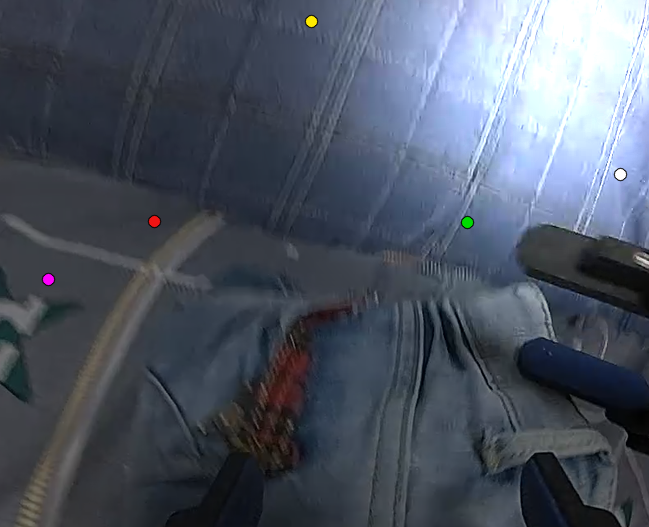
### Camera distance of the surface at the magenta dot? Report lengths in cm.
~27.9 cm.

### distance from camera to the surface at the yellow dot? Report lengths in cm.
~38.1 cm.

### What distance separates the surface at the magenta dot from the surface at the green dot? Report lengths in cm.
~37.4 cm.

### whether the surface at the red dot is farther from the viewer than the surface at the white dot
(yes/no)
No.

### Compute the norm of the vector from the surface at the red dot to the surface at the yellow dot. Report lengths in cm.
~19.9 cm.

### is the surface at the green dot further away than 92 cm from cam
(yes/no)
No.

